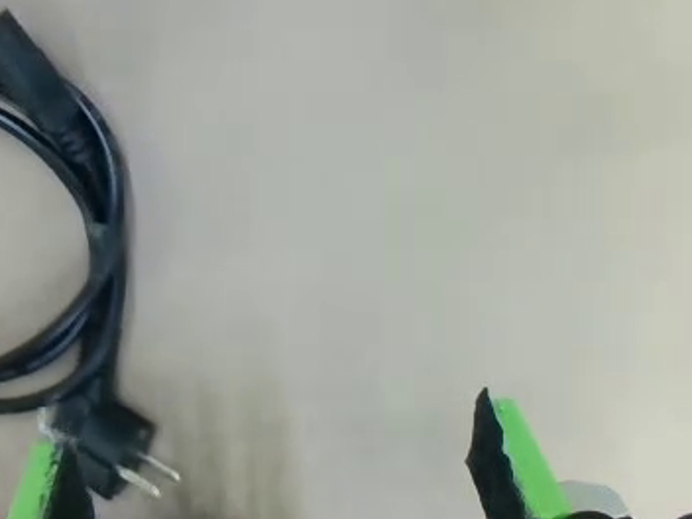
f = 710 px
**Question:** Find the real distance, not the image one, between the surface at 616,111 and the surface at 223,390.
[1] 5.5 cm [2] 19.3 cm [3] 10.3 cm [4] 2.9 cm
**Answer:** 2

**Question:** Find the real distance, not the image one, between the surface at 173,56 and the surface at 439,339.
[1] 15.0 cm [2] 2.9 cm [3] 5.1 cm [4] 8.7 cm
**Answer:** 1

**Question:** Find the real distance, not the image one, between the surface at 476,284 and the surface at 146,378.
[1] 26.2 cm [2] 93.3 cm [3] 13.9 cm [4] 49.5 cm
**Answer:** 3

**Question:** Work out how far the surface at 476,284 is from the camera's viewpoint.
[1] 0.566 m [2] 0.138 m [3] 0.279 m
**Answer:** 3

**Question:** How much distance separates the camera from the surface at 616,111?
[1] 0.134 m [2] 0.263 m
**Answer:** 2

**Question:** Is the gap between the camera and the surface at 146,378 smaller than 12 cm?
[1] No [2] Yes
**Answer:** 1

